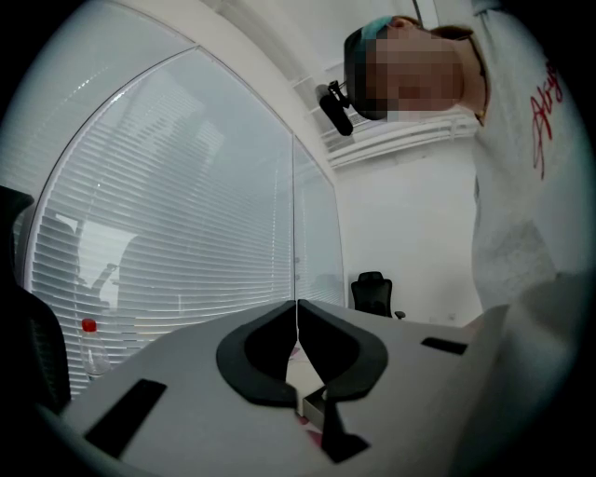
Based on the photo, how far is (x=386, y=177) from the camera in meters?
1.822

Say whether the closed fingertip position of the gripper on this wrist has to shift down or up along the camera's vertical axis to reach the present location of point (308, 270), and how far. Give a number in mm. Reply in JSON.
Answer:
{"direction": "down", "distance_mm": 194}

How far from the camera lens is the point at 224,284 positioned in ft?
1.597

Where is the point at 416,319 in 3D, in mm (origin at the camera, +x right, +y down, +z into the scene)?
(1466, 1007, 1249)

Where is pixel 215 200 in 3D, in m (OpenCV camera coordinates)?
(-0.322, -0.143, 0.505)

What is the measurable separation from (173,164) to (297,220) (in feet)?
2.534

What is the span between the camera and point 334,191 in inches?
77.17

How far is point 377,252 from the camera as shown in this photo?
67.10 inches

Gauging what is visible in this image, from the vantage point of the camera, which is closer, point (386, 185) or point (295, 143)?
point (295, 143)

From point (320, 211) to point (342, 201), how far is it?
0.954 m

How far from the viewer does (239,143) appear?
2.084ft

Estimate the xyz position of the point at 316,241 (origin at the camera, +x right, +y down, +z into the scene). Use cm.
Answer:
(16.8, 4.3, 118.3)

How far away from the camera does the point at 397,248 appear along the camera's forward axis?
1.578m

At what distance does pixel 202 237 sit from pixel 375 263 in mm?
1890

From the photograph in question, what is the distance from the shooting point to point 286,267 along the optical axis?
81.4cm

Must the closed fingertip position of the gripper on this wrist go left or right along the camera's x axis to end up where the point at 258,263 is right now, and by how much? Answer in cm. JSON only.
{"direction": "left", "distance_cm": 19.0}

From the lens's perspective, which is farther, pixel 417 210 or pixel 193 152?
pixel 417 210

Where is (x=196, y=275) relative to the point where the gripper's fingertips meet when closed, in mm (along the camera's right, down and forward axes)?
(-343, 76, 292)

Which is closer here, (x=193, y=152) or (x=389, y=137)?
(x=193, y=152)

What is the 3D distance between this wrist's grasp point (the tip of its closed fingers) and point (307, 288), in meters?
0.899

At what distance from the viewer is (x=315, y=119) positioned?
6.170 ft

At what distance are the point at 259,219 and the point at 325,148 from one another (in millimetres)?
1969

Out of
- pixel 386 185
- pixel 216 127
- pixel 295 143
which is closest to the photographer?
pixel 216 127

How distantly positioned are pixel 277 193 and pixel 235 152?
34.0 cm

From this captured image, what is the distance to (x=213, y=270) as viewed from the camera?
18.10 inches

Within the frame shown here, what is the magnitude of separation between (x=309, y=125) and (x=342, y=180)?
3.365 feet

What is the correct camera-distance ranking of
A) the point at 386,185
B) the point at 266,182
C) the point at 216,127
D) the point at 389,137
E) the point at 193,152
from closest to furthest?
1. the point at 193,152
2. the point at 216,127
3. the point at 266,182
4. the point at 389,137
5. the point at 386,185
